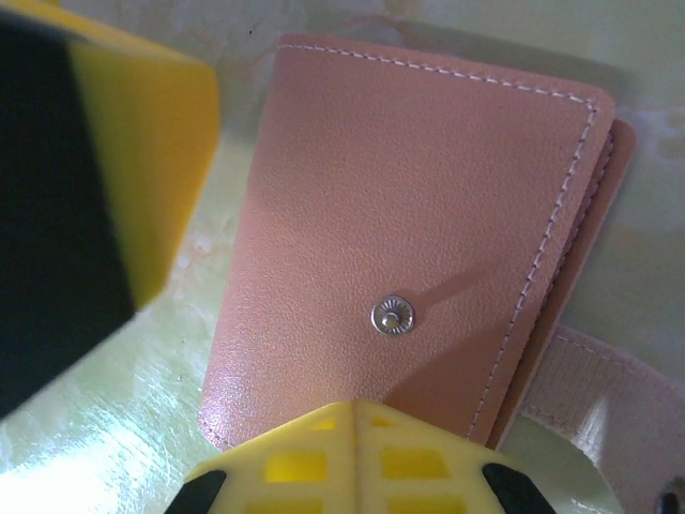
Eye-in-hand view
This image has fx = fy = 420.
How far does the card holder at [428, 193] lie from the point of view of this shot, in centimeters? Answer: That's 8 cm.
Which of point [260, 470] and point [352, 315] is at the front, depth-wise? Answer: It's point [260, 470].
What's the distance from my viewpoint to the metal snap at [391, 316], in centimeters? Answer: I'd say 9 cm.
